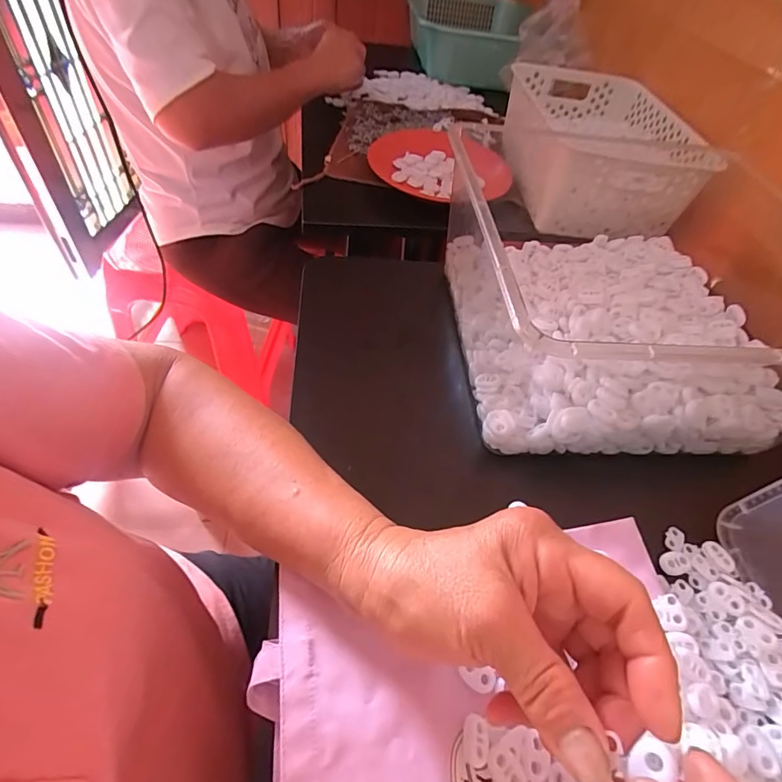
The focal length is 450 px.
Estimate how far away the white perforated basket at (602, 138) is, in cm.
65.3
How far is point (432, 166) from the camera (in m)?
0.625
